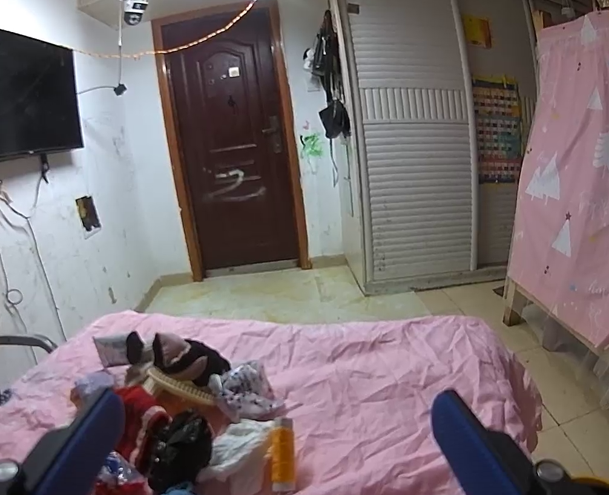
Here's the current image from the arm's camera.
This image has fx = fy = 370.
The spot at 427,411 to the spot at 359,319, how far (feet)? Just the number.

5.7

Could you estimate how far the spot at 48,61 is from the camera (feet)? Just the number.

4.2

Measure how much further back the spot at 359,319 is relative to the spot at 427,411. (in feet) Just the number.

5.6

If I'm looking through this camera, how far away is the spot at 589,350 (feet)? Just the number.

3.6

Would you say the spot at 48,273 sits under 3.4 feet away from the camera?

No

